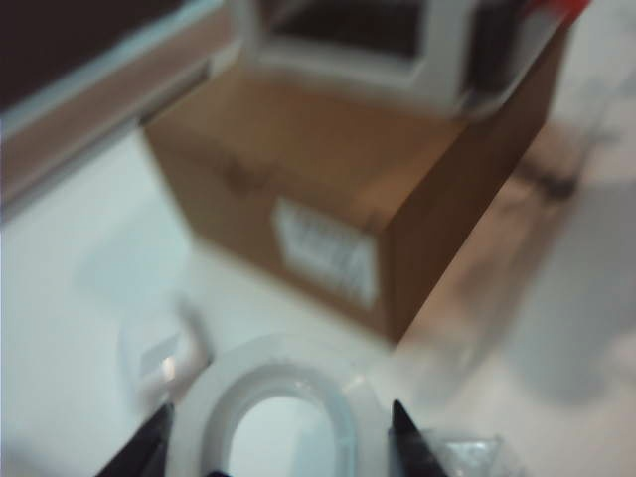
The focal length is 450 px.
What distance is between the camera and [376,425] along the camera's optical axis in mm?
110

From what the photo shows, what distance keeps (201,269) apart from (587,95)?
0.32 meters

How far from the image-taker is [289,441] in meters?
0.21

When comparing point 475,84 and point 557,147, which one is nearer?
point 475,84

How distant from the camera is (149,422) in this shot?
3.40 inches

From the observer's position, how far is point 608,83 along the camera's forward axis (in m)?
0.36

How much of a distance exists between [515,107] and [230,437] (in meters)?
0.23

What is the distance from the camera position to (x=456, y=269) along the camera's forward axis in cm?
26.2

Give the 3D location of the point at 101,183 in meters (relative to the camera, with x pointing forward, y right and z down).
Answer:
(0.360, -0.178, -0.045)

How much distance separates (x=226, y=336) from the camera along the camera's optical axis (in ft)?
0.84

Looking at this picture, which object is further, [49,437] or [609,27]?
[609,27]

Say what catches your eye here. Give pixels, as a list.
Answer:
- transparent tape [273,421]

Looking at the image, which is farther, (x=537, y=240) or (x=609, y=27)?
(x=609, y=27)

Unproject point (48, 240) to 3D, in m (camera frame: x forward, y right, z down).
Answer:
(0.326, -0.200, 0.001)

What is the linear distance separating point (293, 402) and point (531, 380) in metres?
0.12

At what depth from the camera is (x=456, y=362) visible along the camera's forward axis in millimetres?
227

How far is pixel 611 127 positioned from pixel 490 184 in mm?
127

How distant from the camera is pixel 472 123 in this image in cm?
20.6
